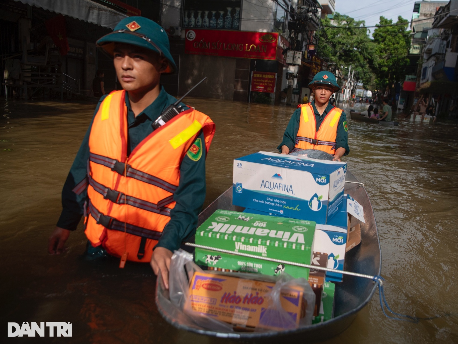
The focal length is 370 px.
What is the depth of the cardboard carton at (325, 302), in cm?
211.5
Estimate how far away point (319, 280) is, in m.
2.078
